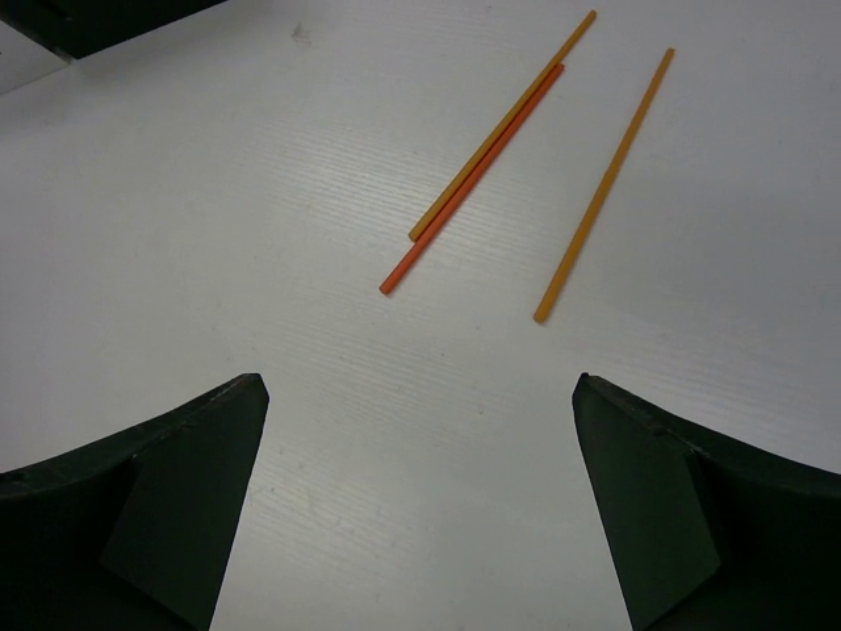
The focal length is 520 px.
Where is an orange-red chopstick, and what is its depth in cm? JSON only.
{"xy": [451, 207], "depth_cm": 33.5}
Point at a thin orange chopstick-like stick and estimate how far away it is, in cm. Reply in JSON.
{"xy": [585, 226], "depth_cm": 31.3}
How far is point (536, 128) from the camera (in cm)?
33.0
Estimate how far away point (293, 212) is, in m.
0.366
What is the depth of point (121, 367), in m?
0.388
